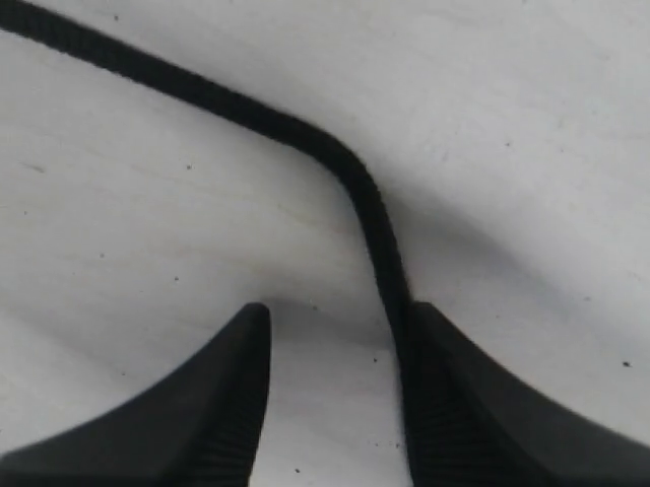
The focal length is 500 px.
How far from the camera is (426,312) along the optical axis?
0.361 feet

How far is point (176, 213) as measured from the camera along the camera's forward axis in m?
0.118

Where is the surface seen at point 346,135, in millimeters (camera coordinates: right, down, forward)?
(5, -20, 113)

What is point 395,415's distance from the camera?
0.137 m

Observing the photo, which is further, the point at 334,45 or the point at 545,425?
the point at 334,45

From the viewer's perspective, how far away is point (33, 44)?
106 mm

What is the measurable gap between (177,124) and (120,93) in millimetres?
13

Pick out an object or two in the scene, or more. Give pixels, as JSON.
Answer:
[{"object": "cord", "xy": [253, 114]}]

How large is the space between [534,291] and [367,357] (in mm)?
45

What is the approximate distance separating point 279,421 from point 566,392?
0.077m

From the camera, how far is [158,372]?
0.430ft

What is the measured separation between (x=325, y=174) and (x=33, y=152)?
6.6cm

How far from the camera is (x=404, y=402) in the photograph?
130 mm

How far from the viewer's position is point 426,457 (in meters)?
0.101

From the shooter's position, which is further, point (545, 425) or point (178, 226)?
point (178, 226)

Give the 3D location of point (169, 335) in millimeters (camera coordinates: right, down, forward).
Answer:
(-39, 28, 128)

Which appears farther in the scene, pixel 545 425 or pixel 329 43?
pixel 329 43

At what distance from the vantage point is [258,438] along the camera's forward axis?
10.8 cm
